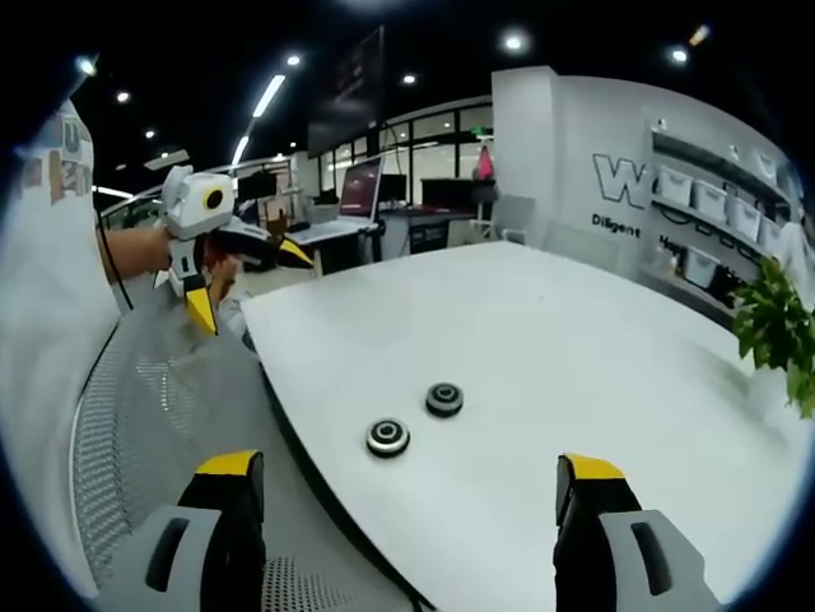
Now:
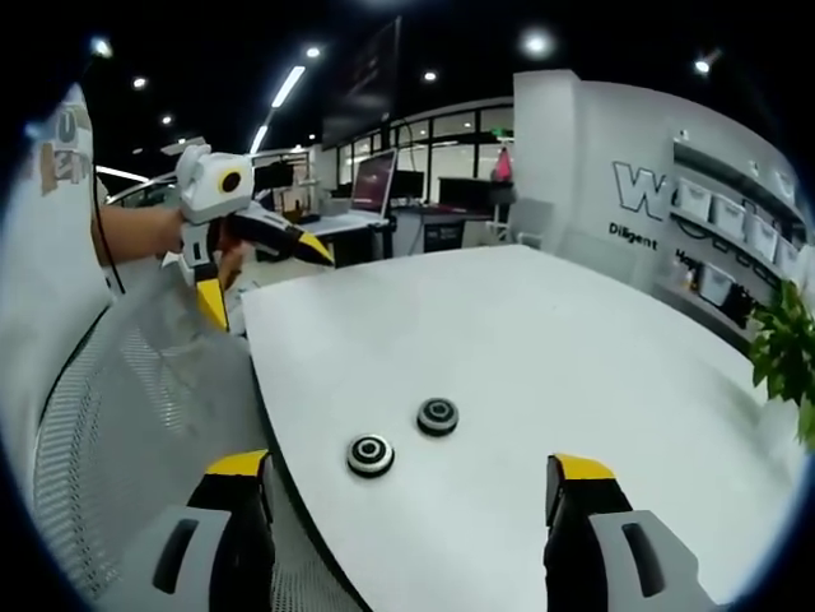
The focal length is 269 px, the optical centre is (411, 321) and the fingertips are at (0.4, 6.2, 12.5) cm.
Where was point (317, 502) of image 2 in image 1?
[341, 484]
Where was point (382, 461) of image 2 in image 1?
[399, 442]
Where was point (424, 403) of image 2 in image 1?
[431, 388]
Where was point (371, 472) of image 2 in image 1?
[389, 452]
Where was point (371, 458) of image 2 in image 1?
[389, 439]
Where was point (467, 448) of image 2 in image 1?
[475, 427]
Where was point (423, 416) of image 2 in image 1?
[431, 399]
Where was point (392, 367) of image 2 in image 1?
[397, 359]
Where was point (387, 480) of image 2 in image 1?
[405, 459]
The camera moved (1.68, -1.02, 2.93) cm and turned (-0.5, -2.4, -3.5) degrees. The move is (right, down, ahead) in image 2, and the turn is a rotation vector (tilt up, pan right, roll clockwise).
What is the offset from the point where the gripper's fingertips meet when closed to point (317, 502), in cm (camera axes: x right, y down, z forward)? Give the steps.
Match in image 1: (341, 484)
Lens distortion: too large to triangulate
Estimated depth: about 18.2 cm
Right of the camera: about -8.0 cm
Down from the camera: about 15.4 cm
From the fingertips = (right, down, depth) - fingertips = (-8.0, 15.4, 18.2) - (0.4, 6.2, 12.5) = (-8.4, 9.2, 5.7) cm
If I closed now, would that point be between the fingertips? no
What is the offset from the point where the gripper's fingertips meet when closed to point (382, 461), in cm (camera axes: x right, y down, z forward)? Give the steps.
Match in image 1: (399, 442)
Lens distortion: too large to triangulate
Estimated depth: about 21.0 cm
Right of the camera: about -2.5 cm
Down from the camera: about 12.1 cm
From the fingertips = (right, down, depth) - fingertips = (-2.5, 12.1, 21.0) - (0.4, 6.2, 12.5) = (-2.9, 5.9, 8.5) cm
If I closed now, would that point be between the fingertips? no
